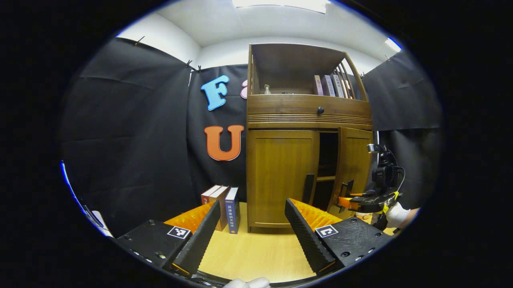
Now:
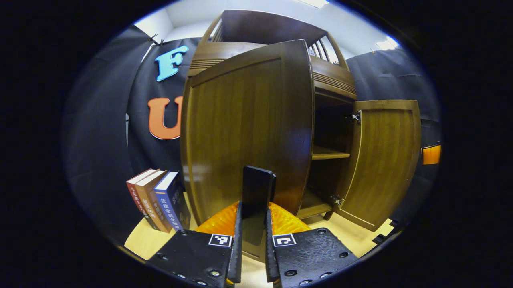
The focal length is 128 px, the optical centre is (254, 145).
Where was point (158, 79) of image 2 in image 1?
[209, 108]
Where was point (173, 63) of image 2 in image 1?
[219, 93]
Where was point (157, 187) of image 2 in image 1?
[226, 198]
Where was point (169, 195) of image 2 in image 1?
[234, 204]
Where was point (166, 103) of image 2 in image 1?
[220, 131]
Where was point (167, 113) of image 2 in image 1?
[222, 139]
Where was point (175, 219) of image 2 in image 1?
[234, 220]
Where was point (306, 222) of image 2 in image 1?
hidden
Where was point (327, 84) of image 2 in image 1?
[346, 123]
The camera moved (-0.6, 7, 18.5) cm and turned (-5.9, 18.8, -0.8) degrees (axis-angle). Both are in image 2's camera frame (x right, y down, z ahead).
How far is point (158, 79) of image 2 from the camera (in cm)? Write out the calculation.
In image 1: (209, 108)
Lens distortion: too large to triangulate
Estimated depth: about 54.2 cm
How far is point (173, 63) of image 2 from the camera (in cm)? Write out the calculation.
In image 1: (219, 93)
Lens distortion: too large to triangulate
Estimated depth: about 55.1 cm
